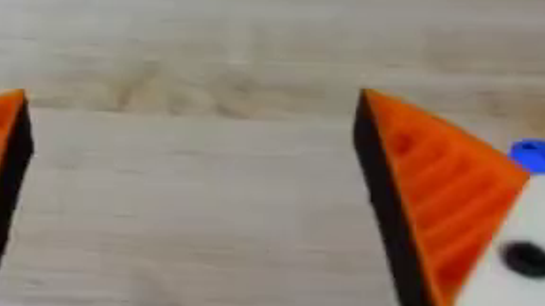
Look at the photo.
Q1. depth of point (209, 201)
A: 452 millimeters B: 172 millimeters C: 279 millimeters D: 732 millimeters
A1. A

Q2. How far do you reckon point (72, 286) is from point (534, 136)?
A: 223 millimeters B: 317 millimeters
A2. B

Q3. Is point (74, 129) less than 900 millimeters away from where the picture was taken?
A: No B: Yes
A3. B

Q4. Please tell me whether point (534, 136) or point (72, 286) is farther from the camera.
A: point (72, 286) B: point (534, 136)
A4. B

